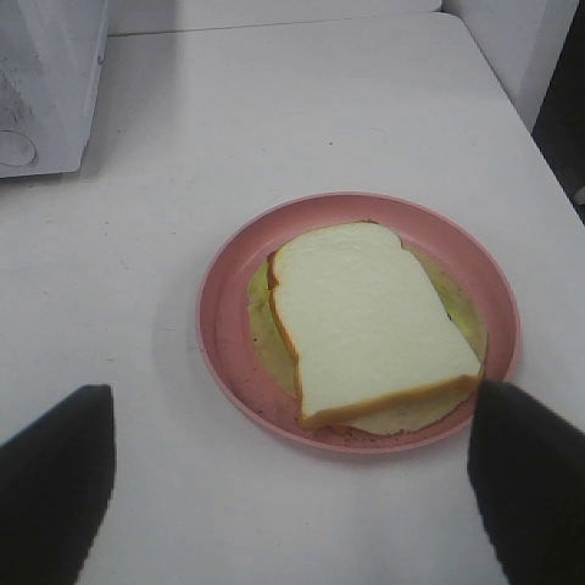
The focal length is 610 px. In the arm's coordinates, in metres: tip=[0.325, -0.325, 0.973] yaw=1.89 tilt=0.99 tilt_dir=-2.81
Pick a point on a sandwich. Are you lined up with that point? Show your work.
Sandwich: pixel (372, 317)
Where the gripper would land if lowered vertically: below the picture
Offset right in the picture ≈ 0.052 m
Offset up in the picture ≈ 0.148 m
Picture right, in the arm's axes = (cos(yaw), sin(yaw)) = (cos(1.89), sin(1.89)) = (-0.314, 0.949)
Picture up, in the arm's axes = (-sin(yaw), cos(yaw)) = (-0.949, -0.314)
Move = offset right · picture right + offset up · picture up = 0.052 · (-0.314, 0.949) + 0.148 · (-0.949, -0.314) = (-0.157, 0.003) m
New position = tip + move = (0.325, -0.325) + (-0.157, 0.003) = (0.168, -0.322) m
Length of the move = √((-0.157)² + 0.003²) = 0.157 m
Lined up (within 0.02 m)? 0.157 ≥ 0.02, so no
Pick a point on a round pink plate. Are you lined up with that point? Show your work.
Round pink plate: pixel (233, 343)
Where the gripper would land if lowered vertically: below the picture
Offset right in the picture ≈ -0.036 m
Offset up in the picture ≈ 0.153 m
Picture right, in the arm's axes = (cos(yaw), sin(yaw)) = (cos(1.89), sin(1.89)) = (-0.314, 0.949)
Picture up, in the arm's axes = (-sin(yaw), cos(yaw)) = (-0.949, -0.314)
Move = offset right · picture right + offset up · picture up = -0.036 · (-0.314, 0.949) + 0.153 · (-0.949, -0.314) = (-0.134, -0.082) m
New position = tip + move = (0.325, -0.325) + (-0.134, -0.082) = (0.191, -0.407) m
Length of the move = √((-0.134)² + (-0.082)²) = 0.157 m
Lined up (within 0.02 m)? 0.157 ≥ 0.02, so no
